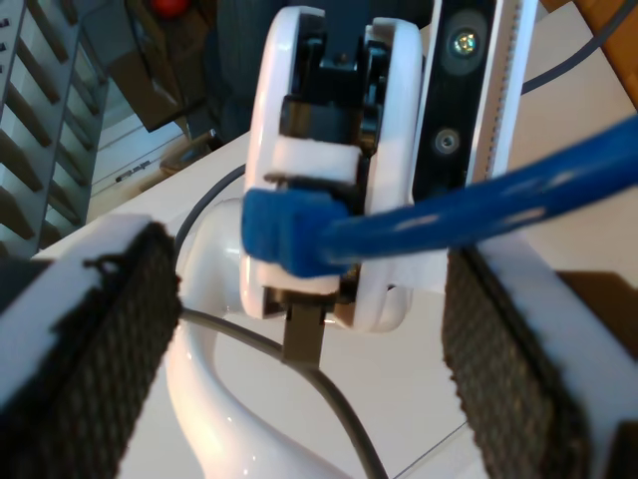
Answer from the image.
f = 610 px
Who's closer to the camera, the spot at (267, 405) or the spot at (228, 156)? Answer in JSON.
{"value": "spot at (267, 405)"}
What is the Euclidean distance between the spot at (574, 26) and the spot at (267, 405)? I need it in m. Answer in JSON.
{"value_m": 1.44}
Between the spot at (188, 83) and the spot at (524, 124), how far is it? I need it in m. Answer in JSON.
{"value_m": 1.31}
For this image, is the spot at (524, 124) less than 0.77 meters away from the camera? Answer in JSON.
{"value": false}
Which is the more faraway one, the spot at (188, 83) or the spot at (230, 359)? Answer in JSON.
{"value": "spot at (188, 83)"}
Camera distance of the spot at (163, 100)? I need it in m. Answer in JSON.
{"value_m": 2.58}
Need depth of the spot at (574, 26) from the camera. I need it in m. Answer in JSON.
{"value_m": 1.87}
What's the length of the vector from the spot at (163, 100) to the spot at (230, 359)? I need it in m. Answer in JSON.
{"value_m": 1.48}
